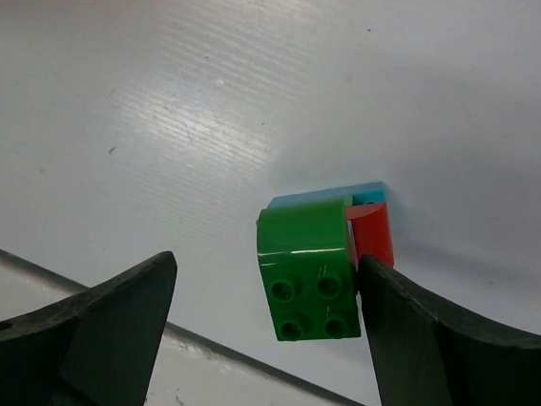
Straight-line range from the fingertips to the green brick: 24 mm.
